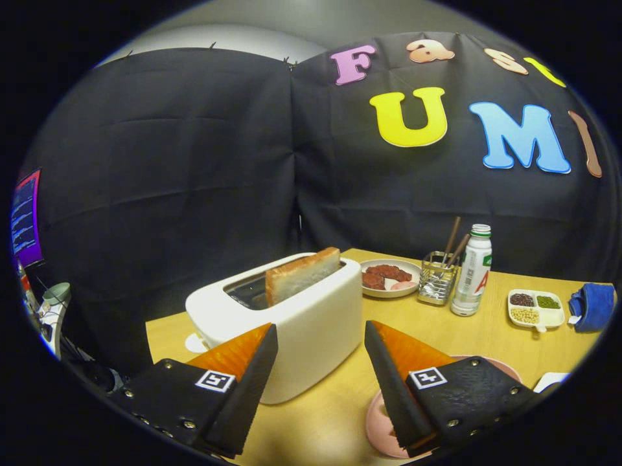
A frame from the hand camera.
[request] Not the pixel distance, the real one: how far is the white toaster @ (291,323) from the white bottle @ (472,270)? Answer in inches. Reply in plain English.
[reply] roughly 13.2in
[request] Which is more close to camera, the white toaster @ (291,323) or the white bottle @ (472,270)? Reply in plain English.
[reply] It's the white toaster.
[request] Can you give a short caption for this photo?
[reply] Gripper facing a toaster with bread
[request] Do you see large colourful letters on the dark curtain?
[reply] Yes, at the upper right.
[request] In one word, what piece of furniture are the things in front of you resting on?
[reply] Table
